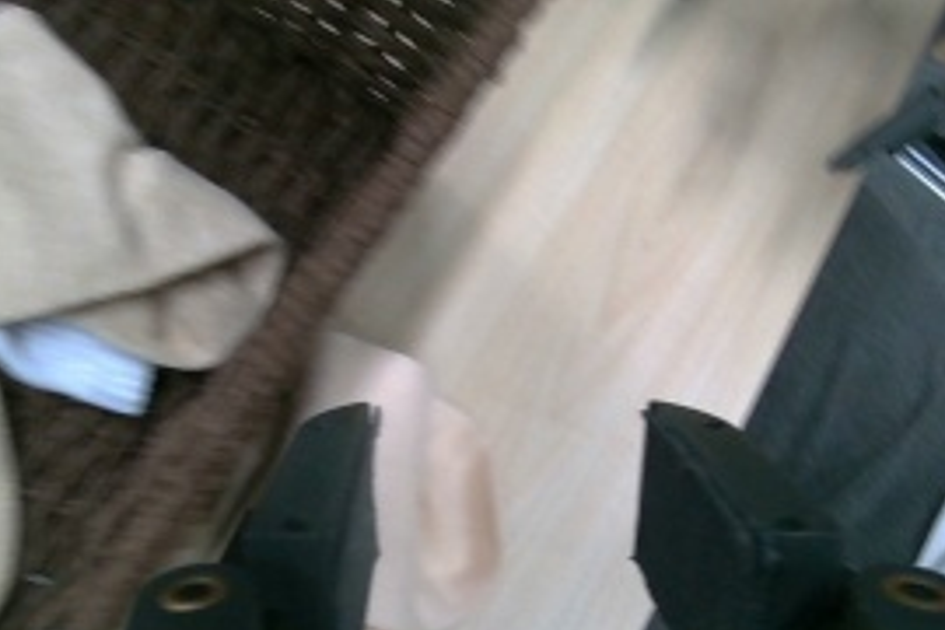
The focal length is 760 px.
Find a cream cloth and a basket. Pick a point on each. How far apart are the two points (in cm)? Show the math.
Cream cloth: at (432, 470), depth ≈ 26.1 cm
Basket: at (302, 92), depth ≈ 25.7 cm
Offset across the image ≈ 13.6 cm
Depth offset = 26.1 - 25.7 = 0.4 cm
Straight-line distance = √(offset across the image² + depth offset²) = √(13.6² + 0.4²) = 13.6 cm
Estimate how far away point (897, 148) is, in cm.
26.6
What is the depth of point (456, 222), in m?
0.276
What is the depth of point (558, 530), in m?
0.273
